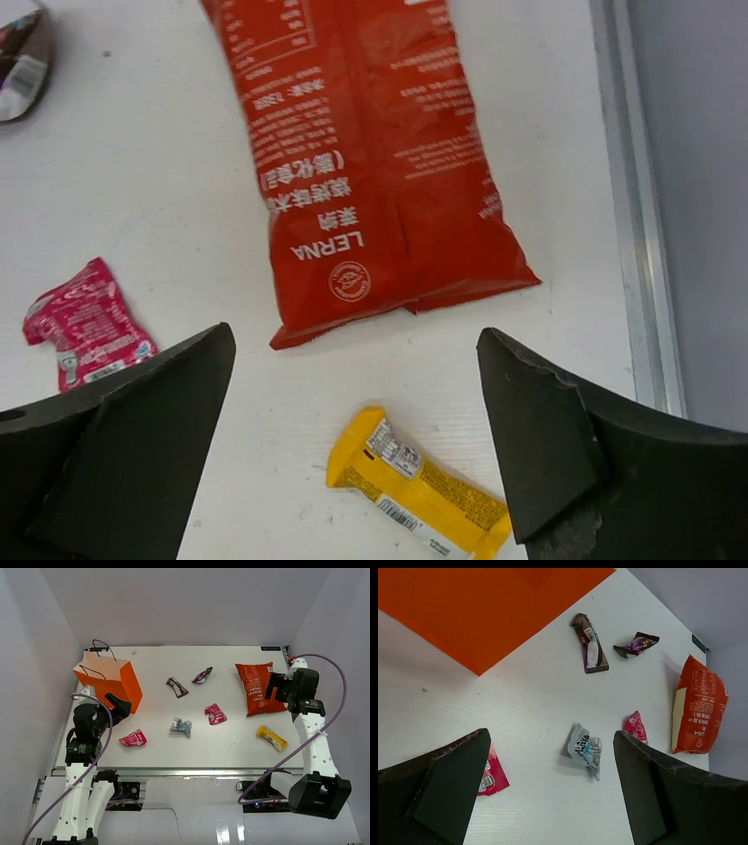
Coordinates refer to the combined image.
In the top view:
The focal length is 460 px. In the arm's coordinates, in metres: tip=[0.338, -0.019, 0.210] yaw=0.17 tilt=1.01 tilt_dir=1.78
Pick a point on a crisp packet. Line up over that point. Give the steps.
Crisp packet: at (374, 152)
Going straight down, the gripper lands at: (382, 340)
Offset right in the image ≈ -0.001 m
Offset up in the image ≈ 0.108 m
Image right, in the arm's axes = (cos(yaw), sin(yaw)) = (cos(0.17), sin(0.17)) = (0.986, 0.169)
Image up, in the arm's axes = (-sin(yaw), cos(yaw)) = (-0.169, 0.986)
Move = offset right · image right + offset up · image up = -0.001 · (0.986, 0.169) + 0.108 · (-0.169, 0.986) = (-0.019, 0.106) m
Goal = tip + move = (0.338, -0.019) + (-0.019, 0.106) = (0.319, 0.087) m
Distance to move = √((-0.019)² + 0.106²) = 0.108 m
Already lined up (within 0.02 m)? 0.108 ≥ 0.02, so no
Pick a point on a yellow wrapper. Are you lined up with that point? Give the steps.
Yellow wrapper: at (421, 483)
Going straight down, the gripper lands at: (382, 340)
Offset right in the image ≈ 0.027 m
Offset up in the image ≈ -0.094 m
Image right, in the arm's axes = (cos(yaw), sin(yaw)) = (cos(0.17), sin(0.17)) = (0.986, 0.169)
Image up, in the arm's axes = (-sin(yaw), cos(yaw)) = (-0.169, 0.986)
Move = offset right · image right + offset up · image up = 0.027 · (0.986, 0.169) + (-0.094) · (-0.169, 0.986) = (0.043, -0.088) m
Goal = tip + move = (0.338, -0.019) + (0.043, -0.088) = (0.381, -0.107) m
Distance to move = √(0.043² + (-0.088)²) = 0.098 m
Lined up (within 0.02 m)? 0.098 ≥ 0.02, so no
